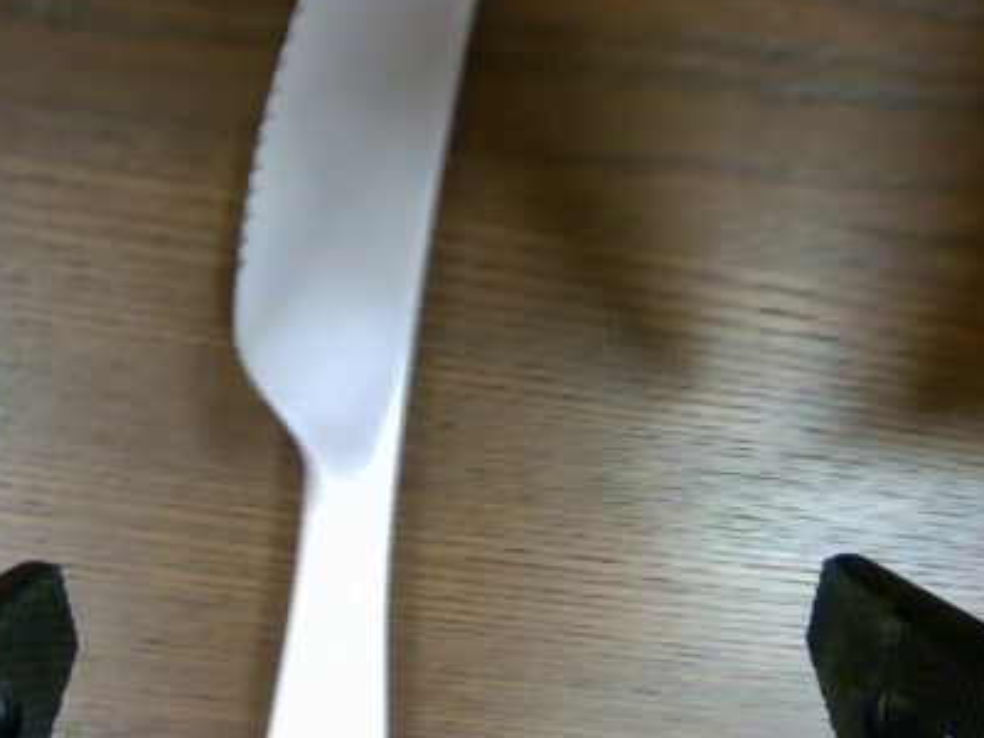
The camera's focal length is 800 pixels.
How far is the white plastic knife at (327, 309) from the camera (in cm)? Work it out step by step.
Physical span ~ 2.3 cm
Edges: (236, 297), (417, 321)
Apparent span = sqrt((417 - 236)**2 + (321 - 297)**2) = 183 px
Distance = focal length * physical span / apparent span = 800 * 2.3 / 183 = 10.1 cm
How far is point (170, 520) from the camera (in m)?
0.118
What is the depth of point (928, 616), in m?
0.075
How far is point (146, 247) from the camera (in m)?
0.099
